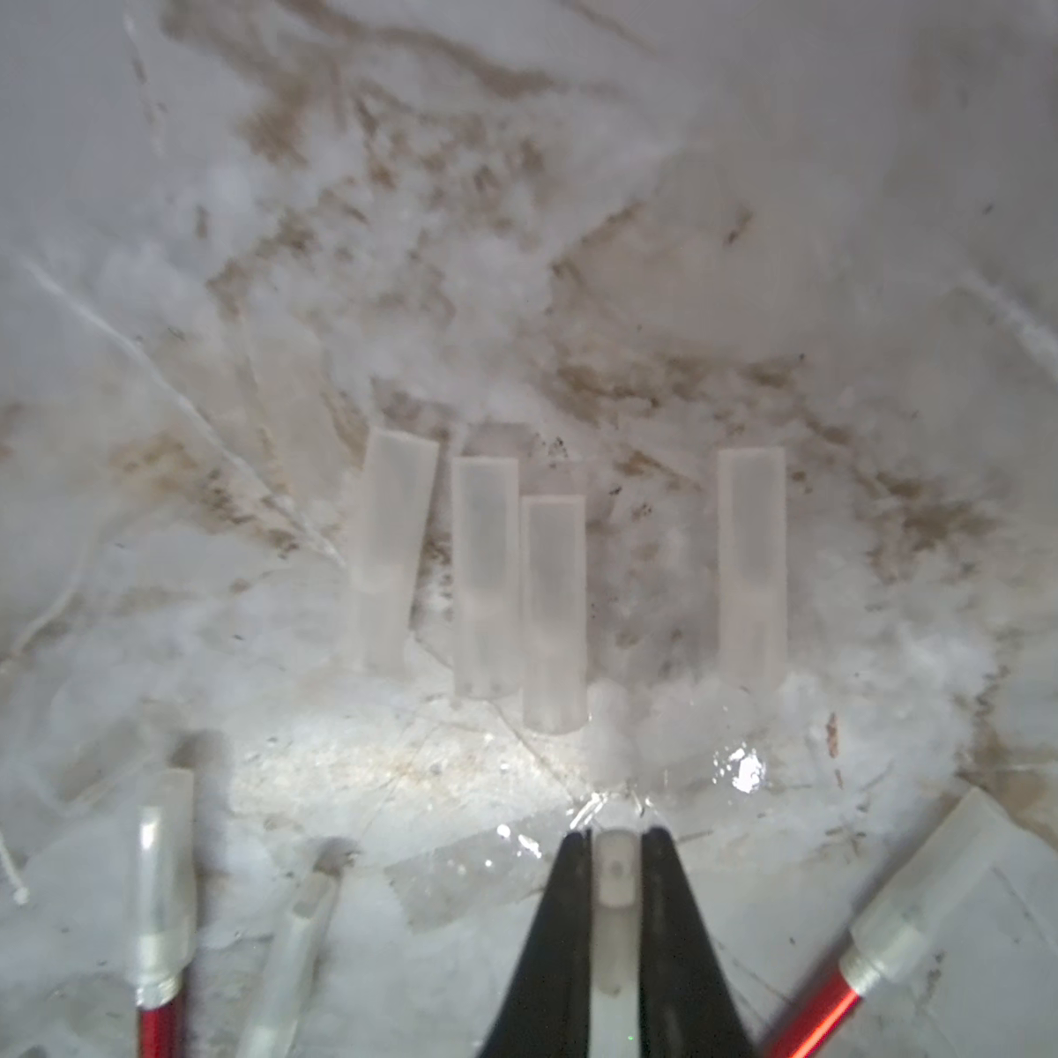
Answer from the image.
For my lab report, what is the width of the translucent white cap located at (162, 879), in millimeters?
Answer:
~13 millimeters.
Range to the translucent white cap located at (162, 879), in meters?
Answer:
~0.12 meters.
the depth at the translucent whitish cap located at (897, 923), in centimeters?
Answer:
~12 centimeters.
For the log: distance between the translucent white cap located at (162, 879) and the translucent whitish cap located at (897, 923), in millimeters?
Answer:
~154 millimeters.
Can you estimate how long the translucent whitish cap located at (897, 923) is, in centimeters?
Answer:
~5 centimeters.
